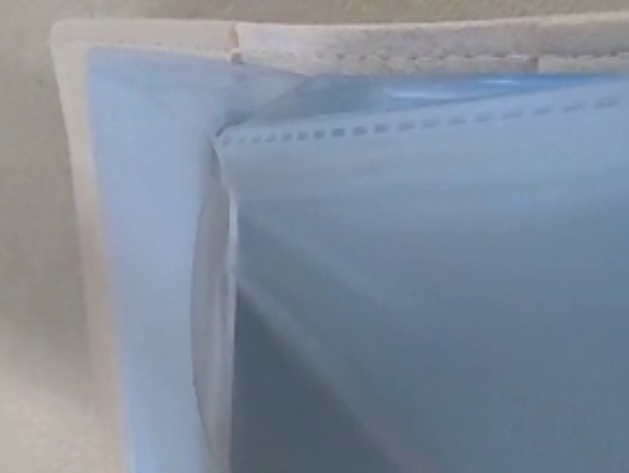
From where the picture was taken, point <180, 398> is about 18 cm away.
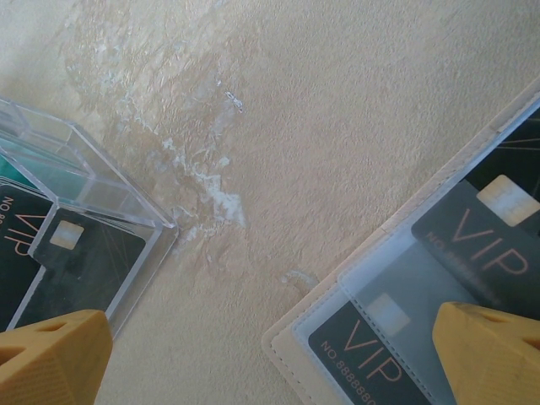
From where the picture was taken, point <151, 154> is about 15 cm away.
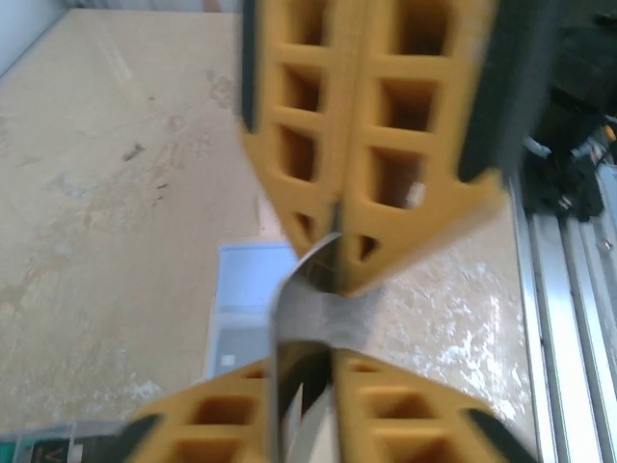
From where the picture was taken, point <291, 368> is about 7 cm away.
